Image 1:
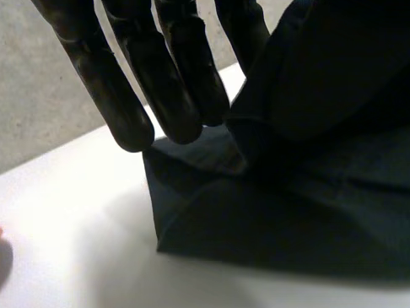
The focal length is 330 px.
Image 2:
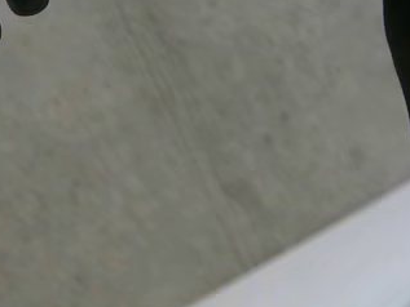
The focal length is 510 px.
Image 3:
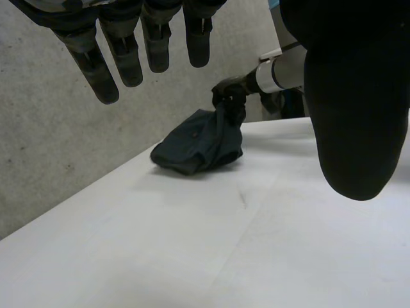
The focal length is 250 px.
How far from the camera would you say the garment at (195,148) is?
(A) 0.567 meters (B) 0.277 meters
(A)
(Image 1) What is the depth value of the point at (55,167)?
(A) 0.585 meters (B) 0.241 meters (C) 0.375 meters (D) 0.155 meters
(C)
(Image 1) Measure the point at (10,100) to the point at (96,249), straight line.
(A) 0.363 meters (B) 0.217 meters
(A)
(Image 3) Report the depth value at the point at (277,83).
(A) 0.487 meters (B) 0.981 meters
(A)
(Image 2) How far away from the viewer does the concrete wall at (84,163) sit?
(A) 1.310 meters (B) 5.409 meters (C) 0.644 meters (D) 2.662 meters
(C)
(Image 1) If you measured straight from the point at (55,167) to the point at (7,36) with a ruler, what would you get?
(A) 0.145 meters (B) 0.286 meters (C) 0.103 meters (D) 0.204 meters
(D)
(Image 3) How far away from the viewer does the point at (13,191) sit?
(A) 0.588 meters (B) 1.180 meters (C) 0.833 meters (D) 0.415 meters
(A)
